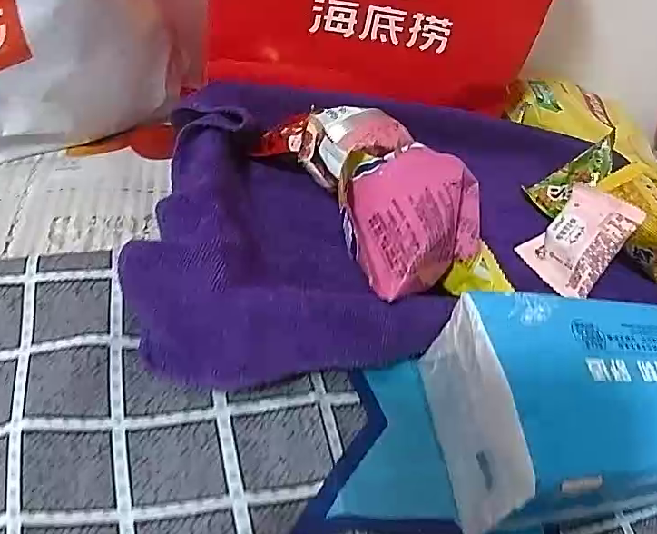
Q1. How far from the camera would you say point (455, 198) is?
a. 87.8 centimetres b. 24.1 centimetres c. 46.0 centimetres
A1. b

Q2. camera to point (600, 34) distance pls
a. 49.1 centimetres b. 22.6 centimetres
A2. a

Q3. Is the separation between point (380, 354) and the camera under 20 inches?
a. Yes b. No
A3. a

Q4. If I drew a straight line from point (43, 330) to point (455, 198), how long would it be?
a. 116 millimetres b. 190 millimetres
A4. b

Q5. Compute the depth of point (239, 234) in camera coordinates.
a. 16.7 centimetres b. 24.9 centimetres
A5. b

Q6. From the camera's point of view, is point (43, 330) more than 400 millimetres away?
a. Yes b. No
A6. b

